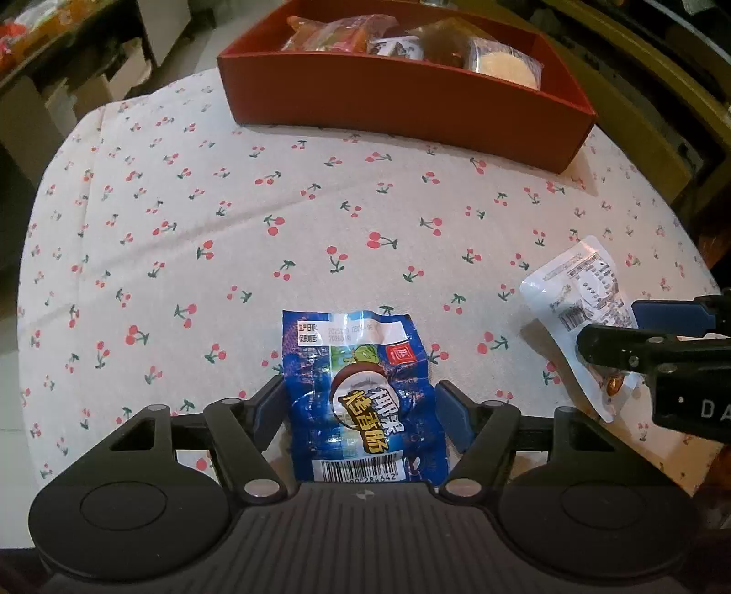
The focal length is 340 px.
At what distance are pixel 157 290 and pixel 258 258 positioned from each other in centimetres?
6.6

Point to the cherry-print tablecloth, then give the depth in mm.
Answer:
(273, 228), 200 mm

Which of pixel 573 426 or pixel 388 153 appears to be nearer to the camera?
pixel 573 426

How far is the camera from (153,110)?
25.5cm

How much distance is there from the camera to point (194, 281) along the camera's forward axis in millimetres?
182

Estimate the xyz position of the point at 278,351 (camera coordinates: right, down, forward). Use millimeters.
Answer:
(-43, 22, 168)

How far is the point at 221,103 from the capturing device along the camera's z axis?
26.2 centimetres

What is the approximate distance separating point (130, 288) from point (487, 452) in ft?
0.692

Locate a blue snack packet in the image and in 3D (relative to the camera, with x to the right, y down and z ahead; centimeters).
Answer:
[365,402], at (0.0, 4.0, 14.1)

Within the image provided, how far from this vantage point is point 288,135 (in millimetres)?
239

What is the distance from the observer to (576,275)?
0.494 feet

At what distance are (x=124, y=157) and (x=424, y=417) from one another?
31.8 centimetres

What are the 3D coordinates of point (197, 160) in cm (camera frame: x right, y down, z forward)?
(-13.0, -11.5, 22.6)

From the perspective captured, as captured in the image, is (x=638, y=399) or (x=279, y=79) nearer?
(x=638, y=399)

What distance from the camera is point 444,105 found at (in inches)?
8.16

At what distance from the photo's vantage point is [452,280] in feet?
0.624

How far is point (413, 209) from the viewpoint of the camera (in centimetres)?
21.0

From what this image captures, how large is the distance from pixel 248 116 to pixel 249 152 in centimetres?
4.0
